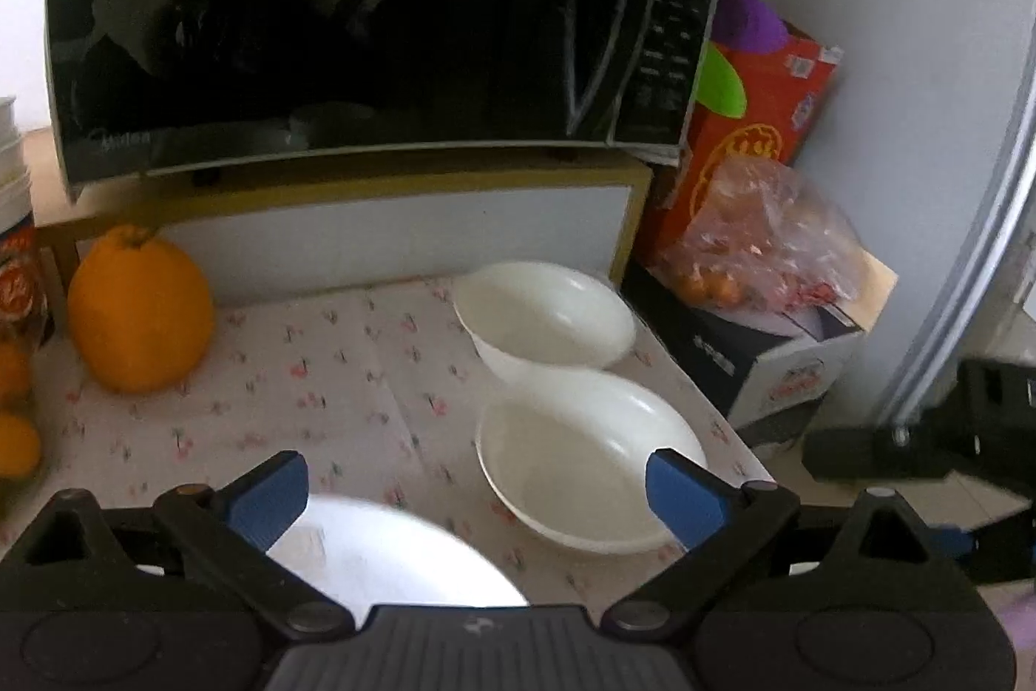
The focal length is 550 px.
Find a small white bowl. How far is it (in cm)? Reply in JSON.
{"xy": [532, 317], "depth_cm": 37.8}
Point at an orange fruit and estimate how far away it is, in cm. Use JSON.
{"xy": [18, 450], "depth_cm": 20.5}
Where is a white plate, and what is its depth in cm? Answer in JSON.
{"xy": [367, 554], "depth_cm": 20.0}
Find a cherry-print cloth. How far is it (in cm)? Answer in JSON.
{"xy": [376, 384], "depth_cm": 32.8}
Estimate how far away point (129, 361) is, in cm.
26.0
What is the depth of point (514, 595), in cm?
18.3
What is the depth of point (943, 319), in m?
0.50
